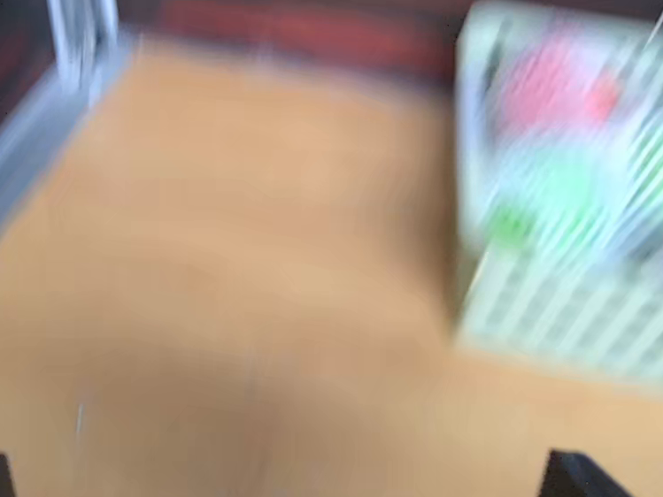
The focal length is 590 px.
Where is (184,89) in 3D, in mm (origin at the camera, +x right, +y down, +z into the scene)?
(-118, -120, 455)

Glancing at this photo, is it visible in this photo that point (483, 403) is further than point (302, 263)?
No

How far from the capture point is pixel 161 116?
0.431 m

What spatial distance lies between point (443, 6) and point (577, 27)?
3.77 inches

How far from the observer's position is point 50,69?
1.739 feet

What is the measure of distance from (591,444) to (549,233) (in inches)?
3.77

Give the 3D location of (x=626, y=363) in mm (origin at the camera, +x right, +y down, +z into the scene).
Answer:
(143, 50, 326)

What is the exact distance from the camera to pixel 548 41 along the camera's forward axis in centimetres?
40.6

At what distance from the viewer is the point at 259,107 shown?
0.453m

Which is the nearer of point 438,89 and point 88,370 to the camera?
point 88,370

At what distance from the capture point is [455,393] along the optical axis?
1.070 ft

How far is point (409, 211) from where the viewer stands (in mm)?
402

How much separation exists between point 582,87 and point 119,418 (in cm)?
33.0

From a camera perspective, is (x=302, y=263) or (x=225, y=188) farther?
(x=225, y=188)

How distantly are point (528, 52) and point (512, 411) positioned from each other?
21.7 cm

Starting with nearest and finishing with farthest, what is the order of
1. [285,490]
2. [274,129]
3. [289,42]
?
[285,490] → [274,129] → [289,42]

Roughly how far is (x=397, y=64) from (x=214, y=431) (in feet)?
1.001

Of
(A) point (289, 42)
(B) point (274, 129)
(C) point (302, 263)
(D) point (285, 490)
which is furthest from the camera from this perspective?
(A) point (289, 42)

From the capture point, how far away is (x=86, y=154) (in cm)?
39.6

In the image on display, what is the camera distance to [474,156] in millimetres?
316

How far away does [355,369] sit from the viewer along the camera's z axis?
1.073ft

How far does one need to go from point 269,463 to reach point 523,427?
0.125 meters

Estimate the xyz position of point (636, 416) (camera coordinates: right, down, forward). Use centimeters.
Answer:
(14.8, 7.4, 33.1)
